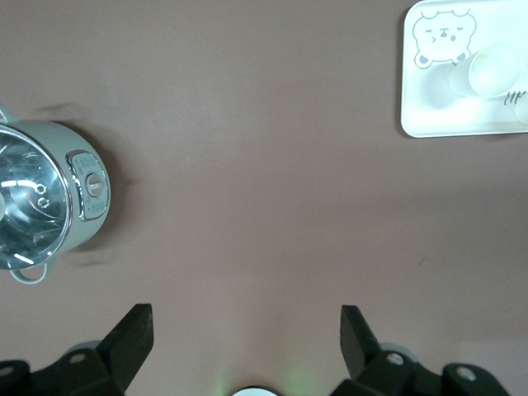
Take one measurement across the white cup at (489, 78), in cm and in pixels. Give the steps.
Physical span ≈ 7.6 cm
Edge pixels: (476, 53), (498, 95)
Span in the image = sqrt((498 - 476)^2 + (95 - 53)^2) = 47 px
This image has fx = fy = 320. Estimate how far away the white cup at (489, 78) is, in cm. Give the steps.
Depth = focal length * physical span / span in the image = 320 * 7.6 / 47 = 51.7 cm
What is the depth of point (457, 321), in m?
0.65
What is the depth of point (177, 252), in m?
0.65
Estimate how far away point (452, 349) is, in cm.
66.3
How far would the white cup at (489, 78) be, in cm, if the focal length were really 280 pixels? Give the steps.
Depth = focal length * physical span / span in the image = 280 * 7.6 / 47 = 45.3 cm
